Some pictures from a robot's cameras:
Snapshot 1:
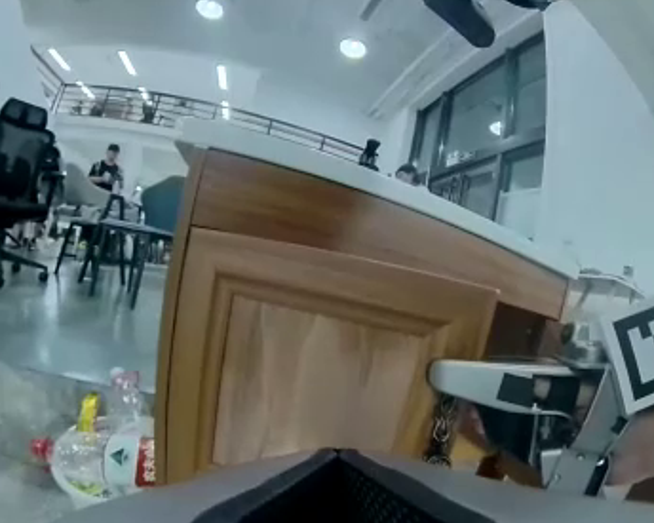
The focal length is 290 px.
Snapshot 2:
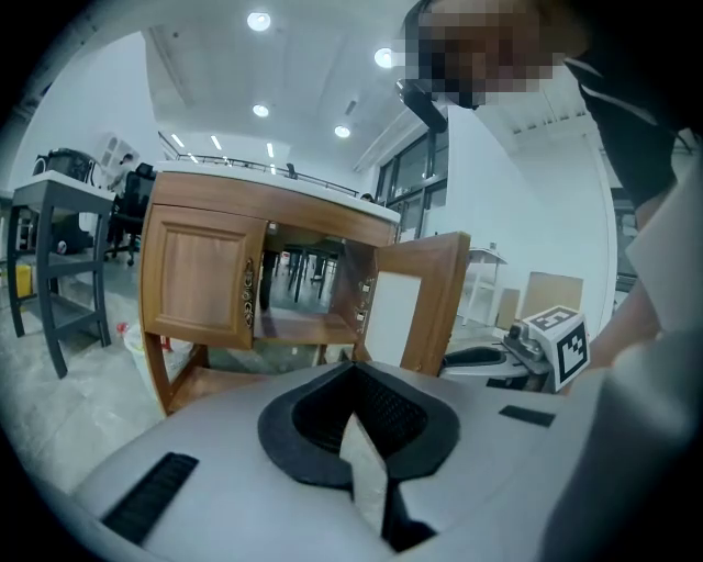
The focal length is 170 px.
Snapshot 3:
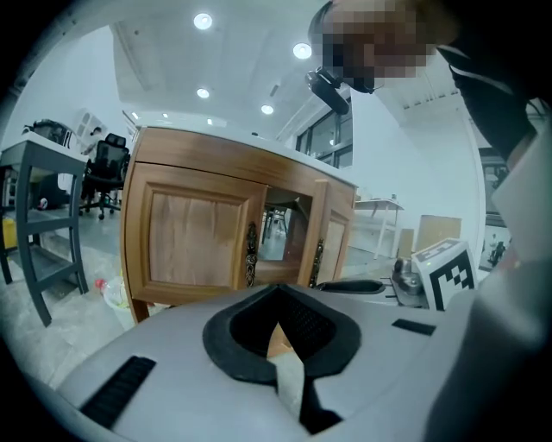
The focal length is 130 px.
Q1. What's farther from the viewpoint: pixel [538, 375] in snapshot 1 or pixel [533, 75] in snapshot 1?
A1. Pixel [533, 75] in snapshot 1

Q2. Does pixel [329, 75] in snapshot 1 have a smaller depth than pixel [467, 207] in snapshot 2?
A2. No

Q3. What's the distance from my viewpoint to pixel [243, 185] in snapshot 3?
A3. 0.25 metres

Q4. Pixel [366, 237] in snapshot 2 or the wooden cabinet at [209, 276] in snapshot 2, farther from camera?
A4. Pixel [366, 237] in snapshot 2

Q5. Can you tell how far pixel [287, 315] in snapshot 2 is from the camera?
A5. 0.51 metres

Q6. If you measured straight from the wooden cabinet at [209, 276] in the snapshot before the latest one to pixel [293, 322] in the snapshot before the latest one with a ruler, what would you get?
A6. 0.26 metres

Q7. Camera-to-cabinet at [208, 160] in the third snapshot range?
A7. 0.22 metres

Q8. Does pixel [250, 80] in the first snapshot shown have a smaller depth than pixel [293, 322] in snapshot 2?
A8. No

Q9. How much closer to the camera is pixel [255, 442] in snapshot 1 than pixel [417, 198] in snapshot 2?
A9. 3.42 metres

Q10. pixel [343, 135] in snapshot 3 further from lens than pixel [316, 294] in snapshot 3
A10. Yes

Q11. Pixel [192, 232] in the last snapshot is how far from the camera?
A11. 0.23 metres

